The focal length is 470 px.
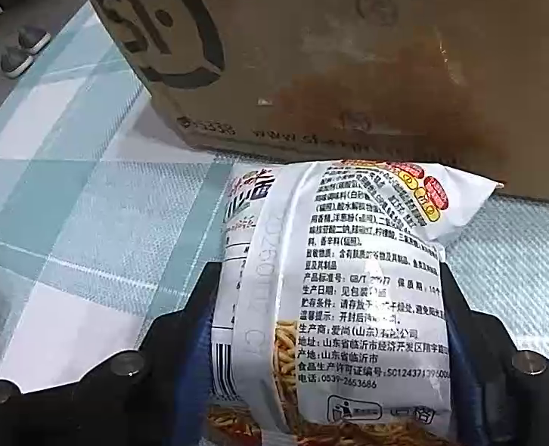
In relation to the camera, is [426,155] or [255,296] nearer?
[255,296]

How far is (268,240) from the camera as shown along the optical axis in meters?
0.094

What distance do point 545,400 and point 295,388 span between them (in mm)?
47

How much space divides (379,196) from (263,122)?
0.218 feet

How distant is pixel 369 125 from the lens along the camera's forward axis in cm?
12.6

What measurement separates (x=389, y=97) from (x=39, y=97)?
257 mm

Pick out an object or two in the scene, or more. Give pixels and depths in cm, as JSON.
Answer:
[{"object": "cardboard SF box", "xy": [425, 40], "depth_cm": 9.0}, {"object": "white snack bag", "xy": [342, 304], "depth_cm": 8.3}]

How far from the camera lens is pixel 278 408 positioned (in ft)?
0.303

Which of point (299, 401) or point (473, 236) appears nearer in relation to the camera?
point (299, 401)

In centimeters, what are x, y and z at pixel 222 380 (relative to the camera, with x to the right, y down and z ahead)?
(-1.1, 3.3, 9.4)

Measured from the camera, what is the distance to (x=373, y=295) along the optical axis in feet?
0.270

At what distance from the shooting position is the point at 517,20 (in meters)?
0.074

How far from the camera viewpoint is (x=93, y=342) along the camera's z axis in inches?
6.14

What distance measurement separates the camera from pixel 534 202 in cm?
12.5

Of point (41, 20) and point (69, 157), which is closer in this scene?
point (69, 157)

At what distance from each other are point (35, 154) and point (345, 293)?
21.8cm

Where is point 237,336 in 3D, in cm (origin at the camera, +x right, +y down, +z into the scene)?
(-0.8, 2.3, 9.1)

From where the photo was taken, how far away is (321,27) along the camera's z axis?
0.101 m
